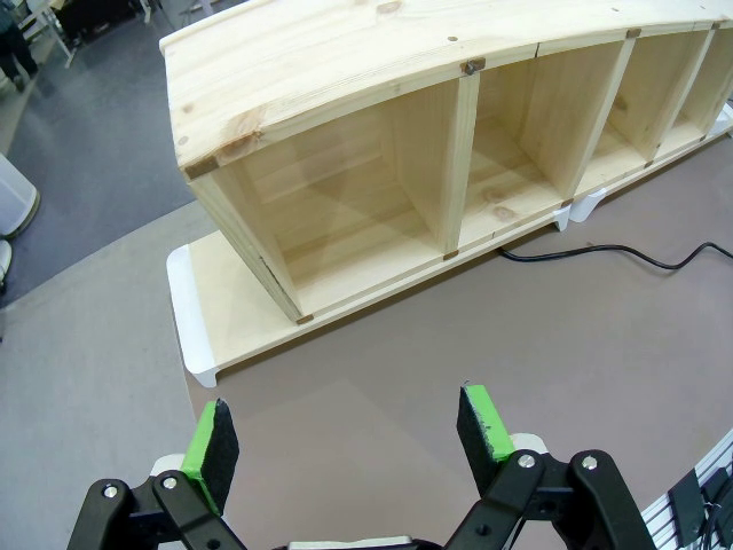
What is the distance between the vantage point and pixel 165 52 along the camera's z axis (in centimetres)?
30.6

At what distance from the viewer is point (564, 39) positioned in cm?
25.4

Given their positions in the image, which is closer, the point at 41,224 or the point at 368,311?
the point at 368,311

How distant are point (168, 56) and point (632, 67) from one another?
23.49 inches

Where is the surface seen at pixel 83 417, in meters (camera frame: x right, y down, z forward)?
(-0.917, 0.446, 1.128)

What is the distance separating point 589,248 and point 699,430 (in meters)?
0.31

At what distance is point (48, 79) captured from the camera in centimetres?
226.0

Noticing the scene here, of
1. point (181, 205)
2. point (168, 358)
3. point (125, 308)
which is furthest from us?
point (181, 205)

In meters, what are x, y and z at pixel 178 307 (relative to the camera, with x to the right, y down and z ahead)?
(-0.249, 0.033, 0.540)

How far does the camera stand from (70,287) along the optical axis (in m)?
1.36

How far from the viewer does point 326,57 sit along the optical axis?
263mm

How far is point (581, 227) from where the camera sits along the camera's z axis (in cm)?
55.5

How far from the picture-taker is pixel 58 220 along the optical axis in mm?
1533

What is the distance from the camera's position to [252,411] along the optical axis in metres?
0.49

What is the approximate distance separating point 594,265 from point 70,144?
236.7 centimetres

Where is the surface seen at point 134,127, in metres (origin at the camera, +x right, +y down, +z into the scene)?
(-1.083, -0.759, 1.723)

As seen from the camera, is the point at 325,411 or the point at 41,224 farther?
the point at 41,224

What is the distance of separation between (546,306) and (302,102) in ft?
1.37

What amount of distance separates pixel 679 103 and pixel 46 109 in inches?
123.61

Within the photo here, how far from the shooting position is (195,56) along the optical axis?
0.29 m

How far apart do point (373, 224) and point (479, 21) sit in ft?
0.98

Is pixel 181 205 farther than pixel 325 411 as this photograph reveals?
Yes

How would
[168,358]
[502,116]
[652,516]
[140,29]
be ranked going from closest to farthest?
[652,516] → [502,116] → [168,358] → [140,29]
